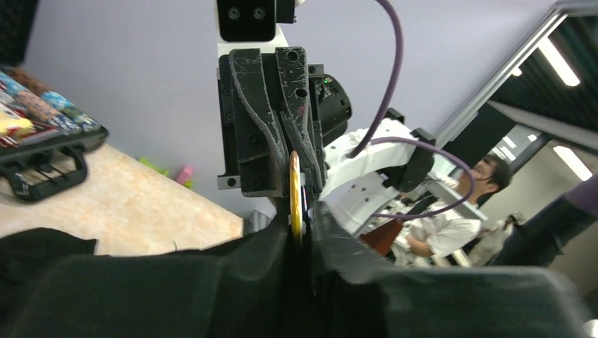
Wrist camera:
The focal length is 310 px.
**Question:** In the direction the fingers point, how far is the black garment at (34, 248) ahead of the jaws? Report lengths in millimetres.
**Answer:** Approximately 91 mm.

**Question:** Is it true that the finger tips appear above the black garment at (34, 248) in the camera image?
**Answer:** Yes.

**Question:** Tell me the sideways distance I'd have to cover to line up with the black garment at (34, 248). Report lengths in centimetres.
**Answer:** Left 35.0 cm.

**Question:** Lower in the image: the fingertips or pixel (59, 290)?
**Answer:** Pixel (59, 290).

